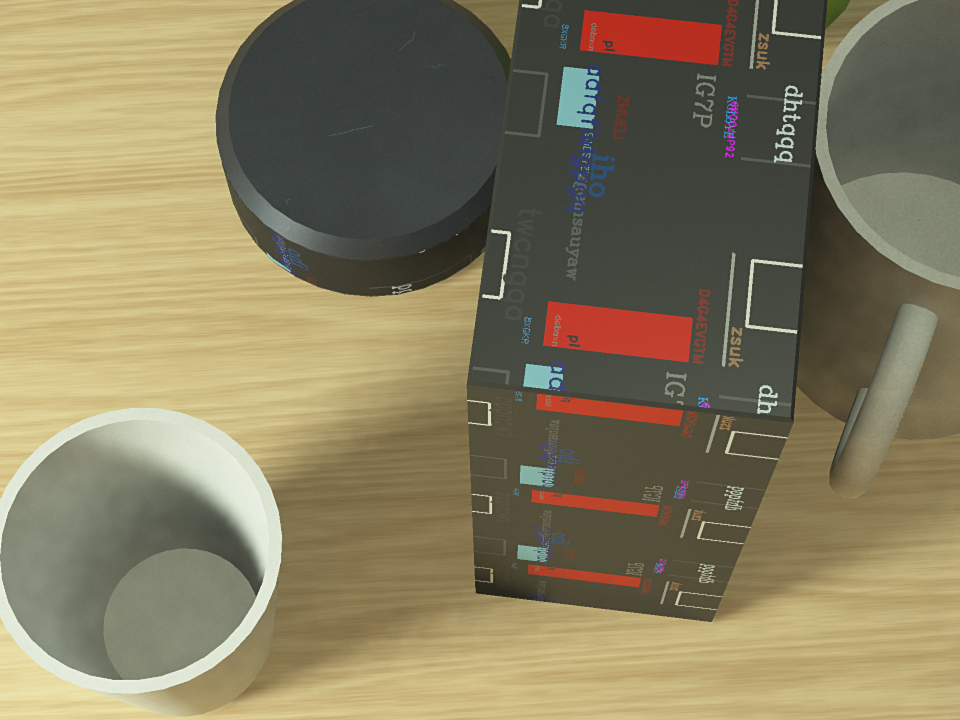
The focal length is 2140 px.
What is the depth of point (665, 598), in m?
0.550
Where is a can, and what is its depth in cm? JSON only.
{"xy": [365, 140], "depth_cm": 57.9}
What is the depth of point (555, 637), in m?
0.567
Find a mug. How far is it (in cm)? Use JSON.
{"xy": [913, 210], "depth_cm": 60.4}
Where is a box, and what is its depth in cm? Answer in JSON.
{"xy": [641, 296], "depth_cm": 41.8}
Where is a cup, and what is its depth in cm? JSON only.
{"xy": [142, 560], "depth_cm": 57.1}
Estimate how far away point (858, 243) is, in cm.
49.4
